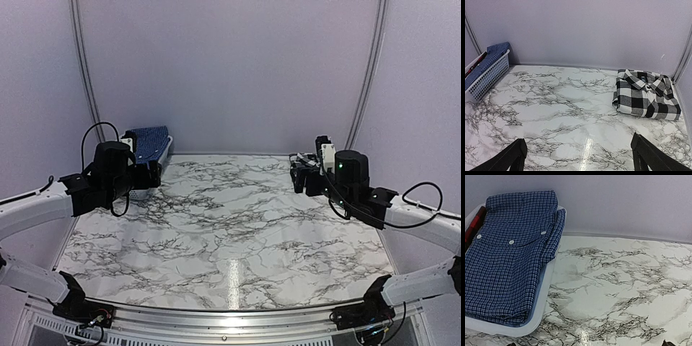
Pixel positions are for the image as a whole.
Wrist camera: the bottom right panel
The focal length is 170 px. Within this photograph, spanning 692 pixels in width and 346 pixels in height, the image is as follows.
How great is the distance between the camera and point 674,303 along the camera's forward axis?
1.267ft

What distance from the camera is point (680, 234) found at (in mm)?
577

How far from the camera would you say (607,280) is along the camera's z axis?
0.419 m

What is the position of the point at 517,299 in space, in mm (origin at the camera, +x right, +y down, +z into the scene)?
(-103, 64, 268)

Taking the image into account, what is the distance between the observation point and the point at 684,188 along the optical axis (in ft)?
1.431

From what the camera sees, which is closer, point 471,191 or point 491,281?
point 491,281

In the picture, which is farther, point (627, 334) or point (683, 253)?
point (683, 253)

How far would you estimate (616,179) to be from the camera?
16.84 inches

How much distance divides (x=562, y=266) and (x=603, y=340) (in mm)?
211

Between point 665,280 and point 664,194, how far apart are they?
0.864 ft

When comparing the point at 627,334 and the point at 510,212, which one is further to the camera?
the point at 510,212

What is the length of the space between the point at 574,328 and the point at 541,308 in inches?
4.63

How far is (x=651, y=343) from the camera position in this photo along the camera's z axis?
311 millimetres

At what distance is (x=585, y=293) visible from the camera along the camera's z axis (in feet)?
1.275

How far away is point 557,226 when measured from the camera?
1.114 feet

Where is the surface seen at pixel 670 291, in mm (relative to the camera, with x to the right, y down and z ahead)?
(249, 83, 413)

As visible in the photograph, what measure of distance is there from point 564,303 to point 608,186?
330mm

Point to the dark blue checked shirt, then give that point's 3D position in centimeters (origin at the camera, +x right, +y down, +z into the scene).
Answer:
[506, 258], at (-15.8, -0.5, 35.1)
